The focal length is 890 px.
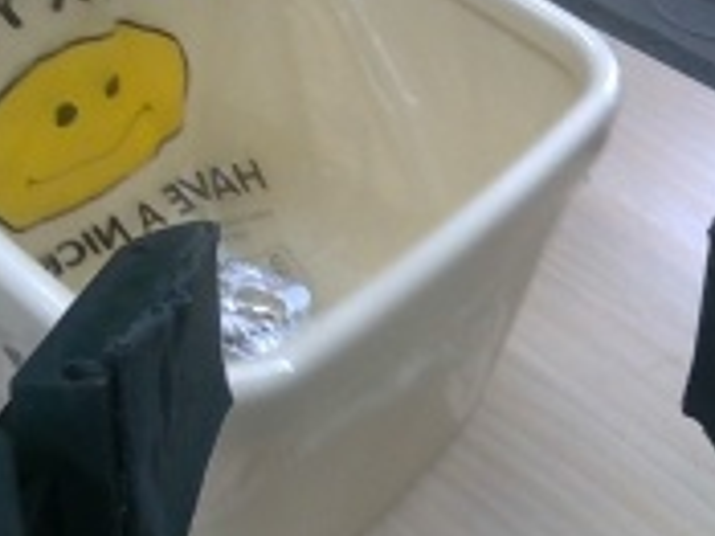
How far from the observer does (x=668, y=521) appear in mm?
305

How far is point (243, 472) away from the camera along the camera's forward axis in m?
0.175

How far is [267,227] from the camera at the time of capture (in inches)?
14.06

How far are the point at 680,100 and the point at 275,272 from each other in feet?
0.813

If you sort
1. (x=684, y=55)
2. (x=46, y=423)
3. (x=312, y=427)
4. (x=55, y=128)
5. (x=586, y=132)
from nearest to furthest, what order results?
(x=46, y=423), (x=312, y=427), (x=586, y=132), (x=55, y=128), (x=684, y=55)

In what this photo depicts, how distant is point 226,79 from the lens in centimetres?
32.7

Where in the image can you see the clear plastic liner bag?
[189, 116]

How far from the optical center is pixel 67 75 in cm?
27.3

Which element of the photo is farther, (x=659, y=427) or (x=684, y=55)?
(x=684, y=55)

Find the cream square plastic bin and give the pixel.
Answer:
(414,280)

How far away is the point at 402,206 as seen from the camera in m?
0.314

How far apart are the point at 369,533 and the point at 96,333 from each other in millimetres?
232

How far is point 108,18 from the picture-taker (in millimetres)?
274

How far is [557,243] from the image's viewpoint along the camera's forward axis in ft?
1.259

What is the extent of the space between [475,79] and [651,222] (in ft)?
0.563

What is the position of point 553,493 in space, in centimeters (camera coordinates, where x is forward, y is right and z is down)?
(30.8, 6.7, 7.7)

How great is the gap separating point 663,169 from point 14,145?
0.292 m

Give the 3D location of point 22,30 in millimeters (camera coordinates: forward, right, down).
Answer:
(255, -97, -69)

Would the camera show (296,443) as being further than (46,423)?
Yes
